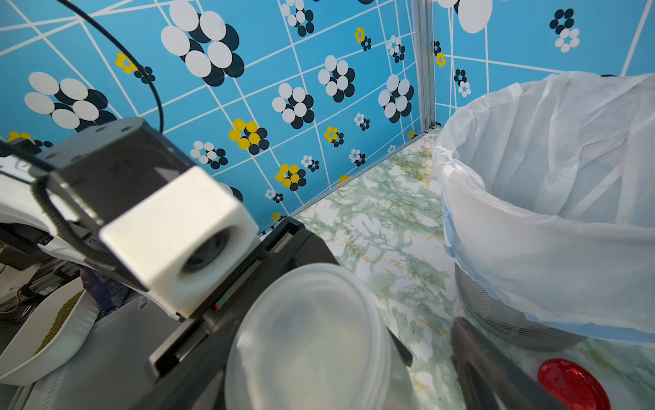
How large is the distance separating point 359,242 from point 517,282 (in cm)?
35.5

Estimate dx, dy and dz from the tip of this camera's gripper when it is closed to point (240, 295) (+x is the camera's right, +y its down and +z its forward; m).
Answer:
(-0.054, -0.003, 0.027)

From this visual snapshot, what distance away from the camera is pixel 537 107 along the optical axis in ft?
0.97

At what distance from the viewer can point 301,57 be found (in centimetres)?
56.4

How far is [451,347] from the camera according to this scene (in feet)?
1.16

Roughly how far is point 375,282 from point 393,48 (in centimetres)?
60.3

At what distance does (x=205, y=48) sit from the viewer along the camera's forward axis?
47.5cm

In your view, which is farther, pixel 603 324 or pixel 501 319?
pixel 501 319

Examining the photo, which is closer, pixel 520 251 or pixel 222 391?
pixel 222 391

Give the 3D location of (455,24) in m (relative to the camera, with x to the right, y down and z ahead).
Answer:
(0.300, -0.430, 0.598)

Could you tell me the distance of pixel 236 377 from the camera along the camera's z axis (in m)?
0.07

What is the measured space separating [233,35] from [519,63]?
2.087ft

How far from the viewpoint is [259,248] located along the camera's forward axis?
14.1cm

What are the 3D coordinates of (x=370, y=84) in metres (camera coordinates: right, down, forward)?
(0.091, -0.321, 0.681)

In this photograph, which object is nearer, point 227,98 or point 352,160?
point 227,98

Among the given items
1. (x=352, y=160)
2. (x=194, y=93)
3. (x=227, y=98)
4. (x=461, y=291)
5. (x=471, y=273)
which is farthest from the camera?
(x=352, y=160)

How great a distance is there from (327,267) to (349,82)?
650 millimetres

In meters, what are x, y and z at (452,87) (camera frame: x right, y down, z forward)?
(0.342, -0.320, 0.699)

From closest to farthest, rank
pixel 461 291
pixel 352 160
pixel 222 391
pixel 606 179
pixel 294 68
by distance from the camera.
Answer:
pixel 222 391
pixel 606 179
pixel 461 291
pixel 294 68
pixel 352 160

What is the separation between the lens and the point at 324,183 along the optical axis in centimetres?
77.0

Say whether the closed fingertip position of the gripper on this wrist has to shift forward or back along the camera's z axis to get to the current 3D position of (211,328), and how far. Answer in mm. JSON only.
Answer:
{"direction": "forward", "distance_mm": 20}

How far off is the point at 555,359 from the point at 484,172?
0.25 m

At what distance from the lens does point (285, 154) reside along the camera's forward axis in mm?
660

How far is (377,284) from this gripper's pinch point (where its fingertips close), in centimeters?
38.2

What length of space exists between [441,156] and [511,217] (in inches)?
3.46

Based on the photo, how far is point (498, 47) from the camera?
1.767 feet

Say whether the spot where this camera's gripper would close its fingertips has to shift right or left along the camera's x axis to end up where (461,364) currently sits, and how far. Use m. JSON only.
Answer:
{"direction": "right", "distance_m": 0.044}
